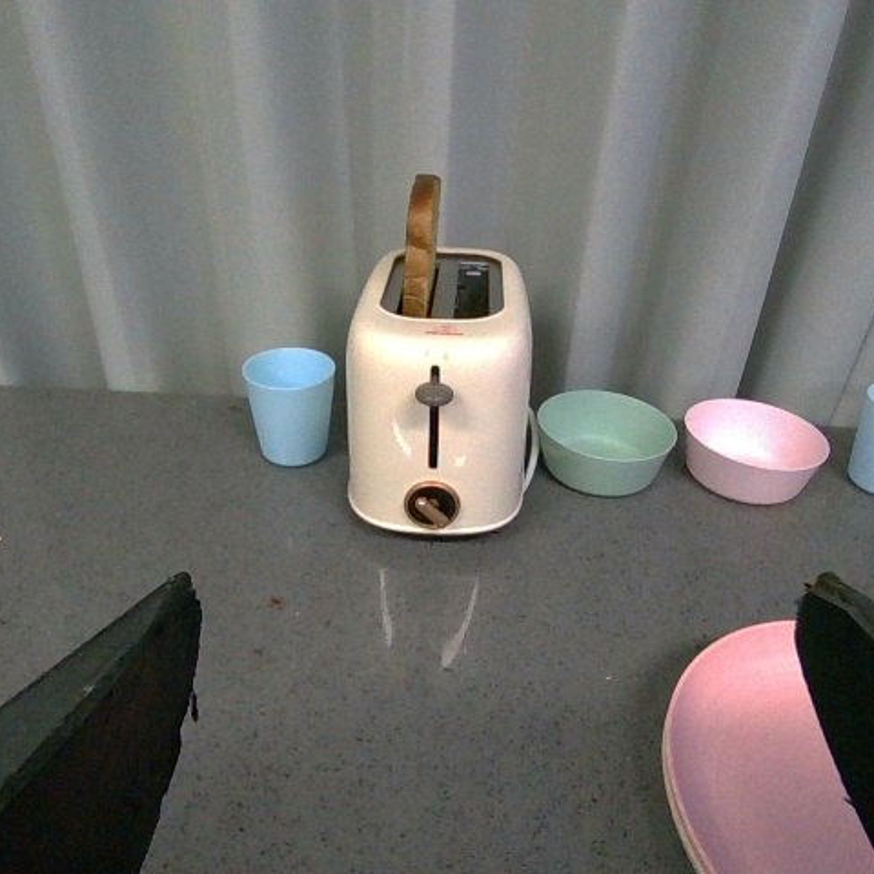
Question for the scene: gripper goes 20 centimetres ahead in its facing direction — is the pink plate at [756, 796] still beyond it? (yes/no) No.
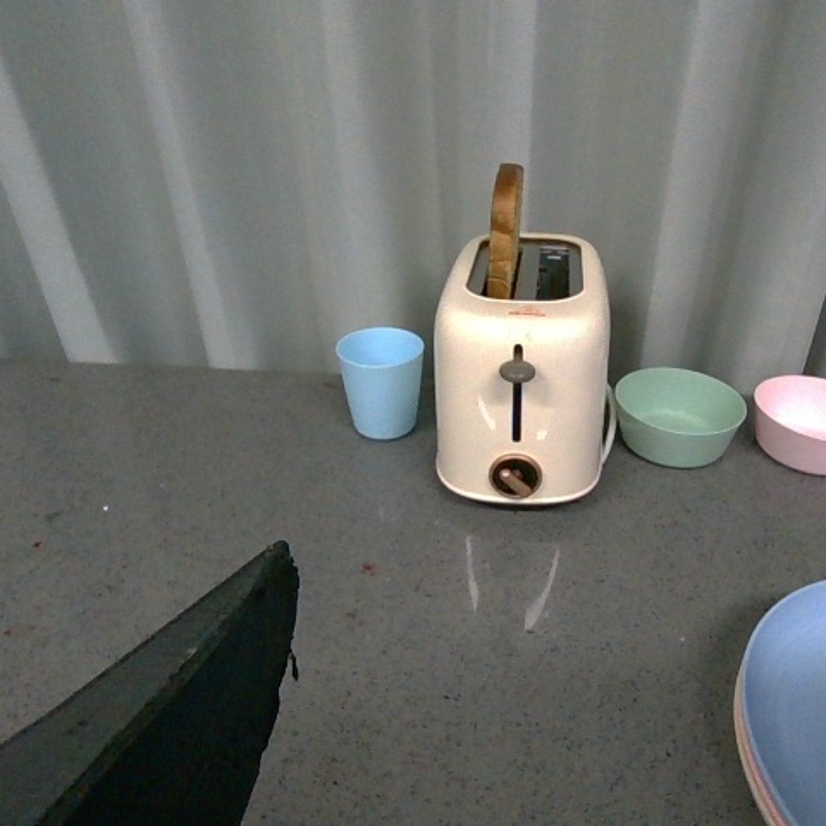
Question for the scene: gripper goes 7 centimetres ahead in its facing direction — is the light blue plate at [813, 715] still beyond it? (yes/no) Yes.
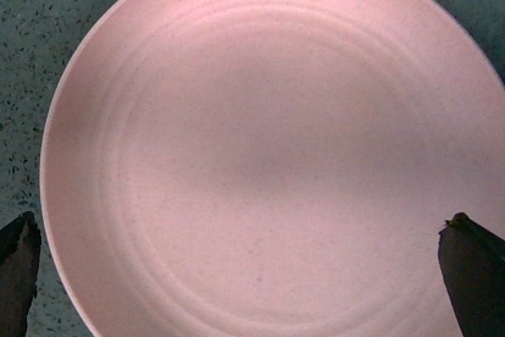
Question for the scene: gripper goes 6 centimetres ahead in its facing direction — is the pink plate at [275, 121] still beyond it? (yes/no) Yes.
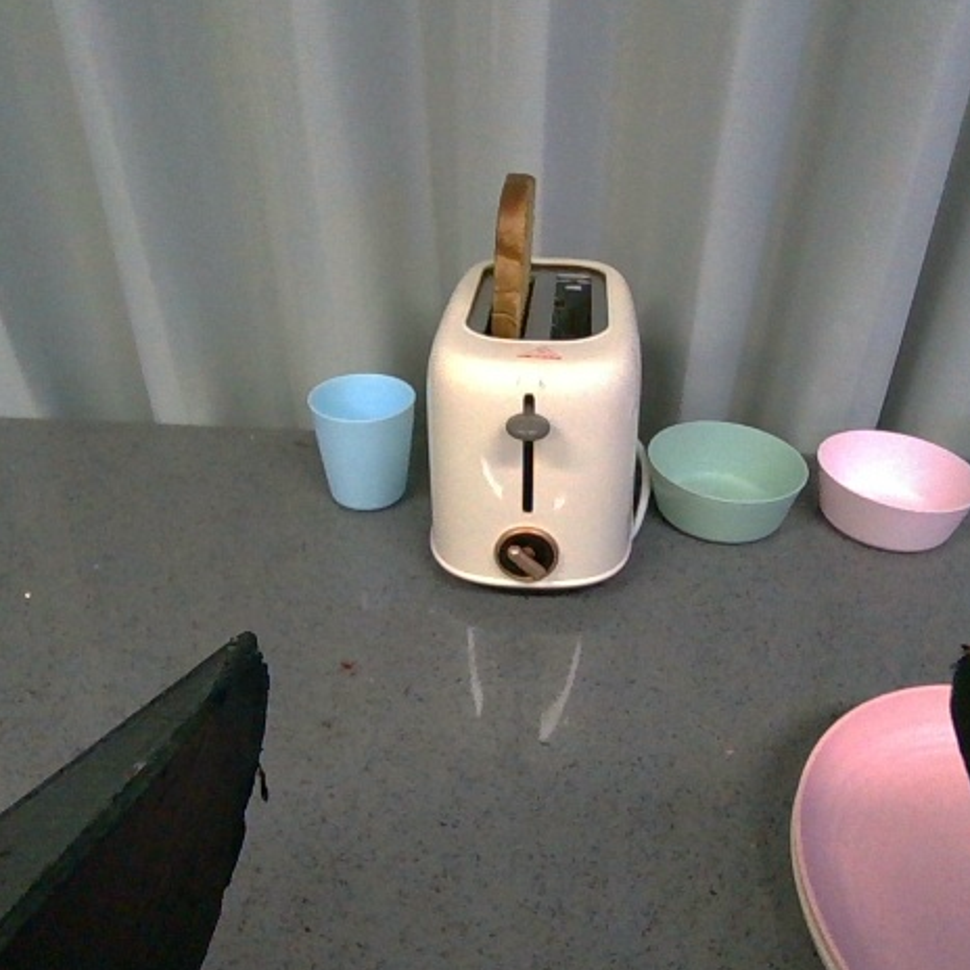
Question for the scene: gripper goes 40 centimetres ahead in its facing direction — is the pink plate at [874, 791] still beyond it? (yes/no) No.
